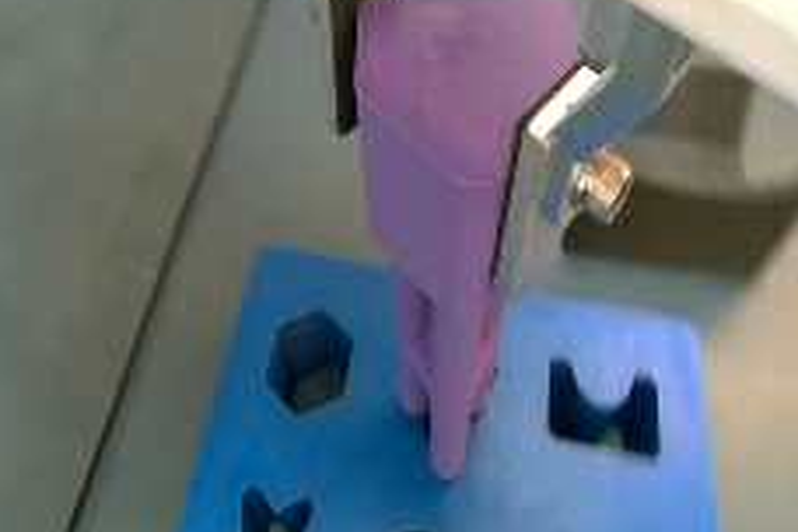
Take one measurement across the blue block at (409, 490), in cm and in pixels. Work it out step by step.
Actual size ≈ 22.8 cm
Edges: (194, 490), (712, 490)
Apparent size = 712 − 194 = 518 px
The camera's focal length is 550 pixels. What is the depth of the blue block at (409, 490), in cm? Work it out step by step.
Depth = focal length × actual size / apparent size = 550 × 22.8 / 518 = 24.2 cm
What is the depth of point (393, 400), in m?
0.26
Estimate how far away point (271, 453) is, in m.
0.25
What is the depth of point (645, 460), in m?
0.24
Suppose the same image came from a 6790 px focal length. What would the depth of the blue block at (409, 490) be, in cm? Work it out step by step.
Depth = focal length × actual size / apparent size = 6790 × 22.8 / 518 = 298.9 cm
